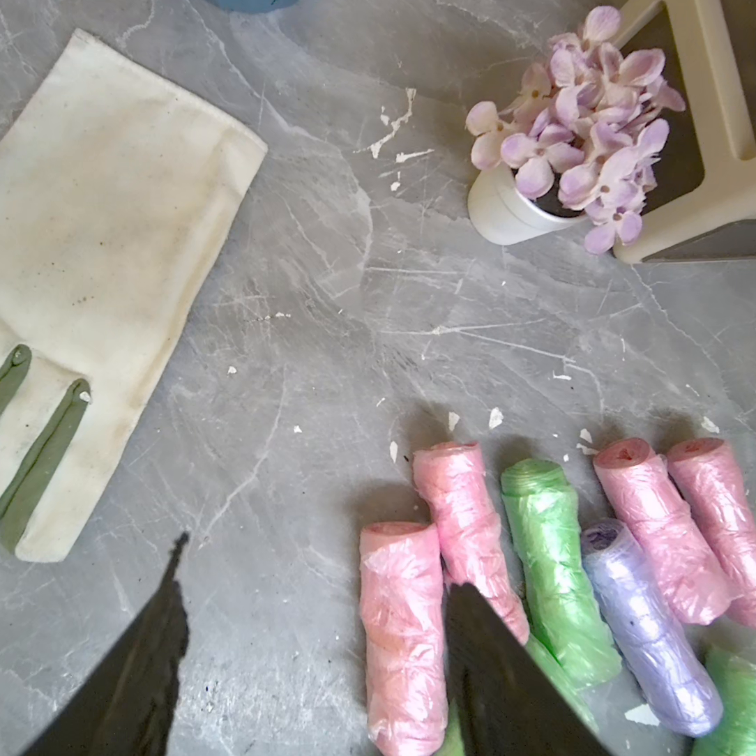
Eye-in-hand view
What left-right and up-down translation of the end effector aligns it with the purple roll located at x=680, y=692, leaving depth alone (inches)? right: 8.1 inches / down: 7.5 inches
Is the pink roll located at x=704, y=469 leftward or rightward of the gripper? right
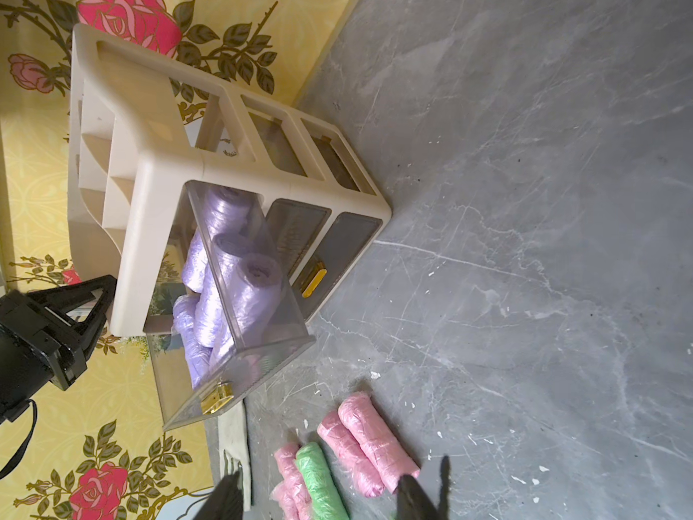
What left-right and up-down translation of the end effector aligns it with the purple roll located at x=228, y=202, leaving depth alone (inches)? left: 2.6 inches / up: 1.4 inches
Is the green roll located at x=331, y=518 leftward or rightward of the gripper? right
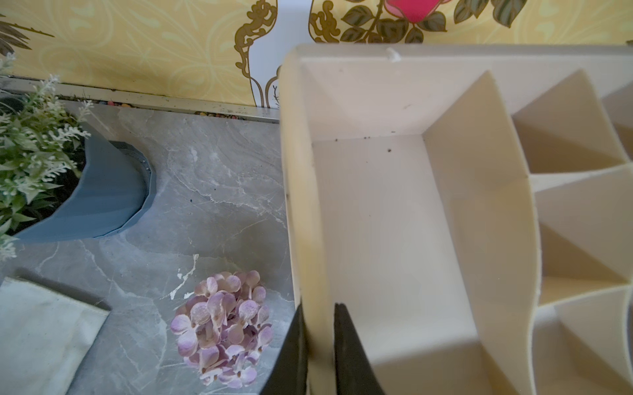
What left-right and up-down translation of the end effector aligns it with the cream organizer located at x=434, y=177, leaving depth alone (inches)? right: 3.3 inches / up: 1.0 inches
